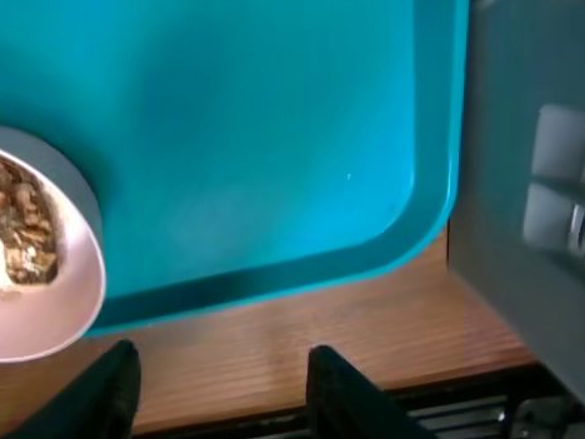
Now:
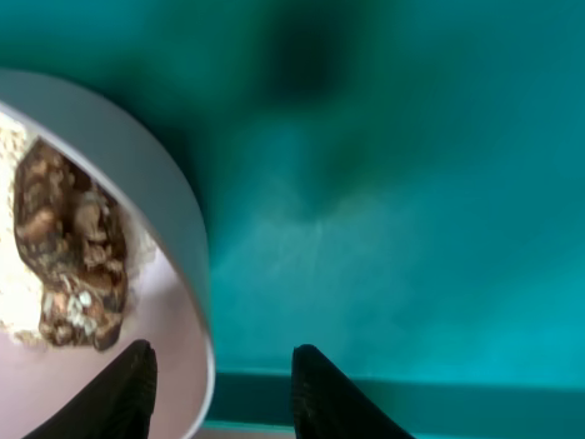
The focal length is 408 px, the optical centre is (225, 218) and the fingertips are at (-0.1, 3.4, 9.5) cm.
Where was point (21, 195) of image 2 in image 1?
out of view
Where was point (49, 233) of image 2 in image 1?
[3, 203]
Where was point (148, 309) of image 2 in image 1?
[73, 257]
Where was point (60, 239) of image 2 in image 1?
[10, 206]
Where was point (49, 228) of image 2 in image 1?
[3, 201]
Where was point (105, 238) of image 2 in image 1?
[36, 208]
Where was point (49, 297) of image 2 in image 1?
[9, 252]
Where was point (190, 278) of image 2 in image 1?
[90, 223]
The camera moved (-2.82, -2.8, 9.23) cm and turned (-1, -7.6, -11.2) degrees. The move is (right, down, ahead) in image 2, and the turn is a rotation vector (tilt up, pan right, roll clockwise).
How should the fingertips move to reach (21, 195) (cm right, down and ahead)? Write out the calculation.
In image 1: out of view, so can't triangulate
Estimated depth ≈ 9.2 cm
Right of the camera = (x − centre x) × depth ÷ focal length = (21 − 225) × 9.2 ÷ 408 = -4.6 cm
Down from the camera = (y − centre y) × depth ÷ focal length = (195 − 218) × 9.2 ÷ 408 = -0.5 cm
From the fingertips = (right, down, depth) − fingertips = (-4.6, -0.5, 9.2) − (-0.1, 3.4, 9.5) = (-4.5, -3.9, -0.3) cm
Between the fingers? no
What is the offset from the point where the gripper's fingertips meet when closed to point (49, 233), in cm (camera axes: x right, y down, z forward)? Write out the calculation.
In image 1: (3, 203)
Lens distortion: small
Corrected for the turn = (3, 203) rotated by (1, 7.6, 11.2) degrees = (75, 162)
Disparity in y = 162 − 233 = -71 px
Pixels from centre = 162 − 218 = -56 px
Depth = (focal length × move down − pixels from centre × move ahead) ÷ disparity = (408 × (-2.8) − (-56) × 9.23) ÷ (-71) = (-1142.4 − (-516.88)) ÷ (-71) = -625.52 ÷ (-71) = 8.8 cm
Right of the camera = (x − centre x) × depth ÷ focal length = (49 − 225) × 8.8 ÷ 408 = -3.8 cm
Down from the camera = (y − centre y) × depth ÷ focal length = (233 − 218) × 8.8 ÷ 408 = 0.3 cm
From the fingertips = (right, down, depth) − fingertips = (-3.8, 0.3, 8.8) − (-0.1, 3.4, 9.5) = (-3.7, -3.1, -0.7) cm
Between the fingers? no
